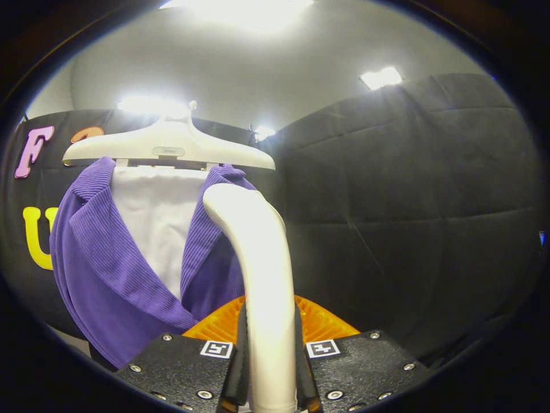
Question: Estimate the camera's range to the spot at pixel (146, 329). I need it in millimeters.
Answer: 139

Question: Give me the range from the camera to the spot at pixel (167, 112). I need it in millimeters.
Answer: 247

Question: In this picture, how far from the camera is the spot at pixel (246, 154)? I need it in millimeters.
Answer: 317

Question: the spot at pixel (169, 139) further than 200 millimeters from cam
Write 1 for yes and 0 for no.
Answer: 1

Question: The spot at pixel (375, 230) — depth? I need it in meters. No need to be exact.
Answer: 0.57

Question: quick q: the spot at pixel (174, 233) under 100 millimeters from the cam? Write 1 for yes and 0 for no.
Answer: 0

